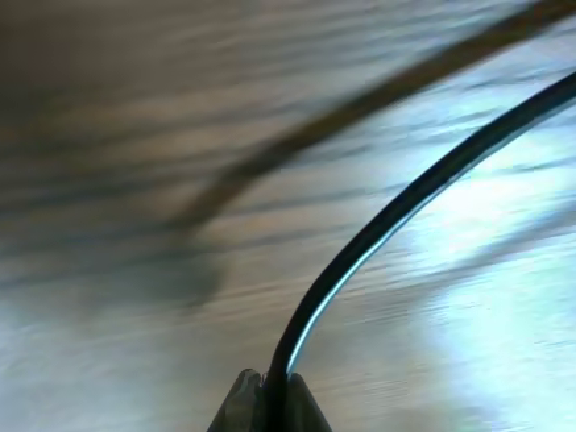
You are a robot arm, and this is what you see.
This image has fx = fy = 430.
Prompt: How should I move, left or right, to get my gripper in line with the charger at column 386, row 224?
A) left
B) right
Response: B

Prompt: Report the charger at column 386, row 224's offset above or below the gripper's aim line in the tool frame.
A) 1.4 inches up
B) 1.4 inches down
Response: A

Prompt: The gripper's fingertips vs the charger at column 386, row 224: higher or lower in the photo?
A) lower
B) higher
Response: A

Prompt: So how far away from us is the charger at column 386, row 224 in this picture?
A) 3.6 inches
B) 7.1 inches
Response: A

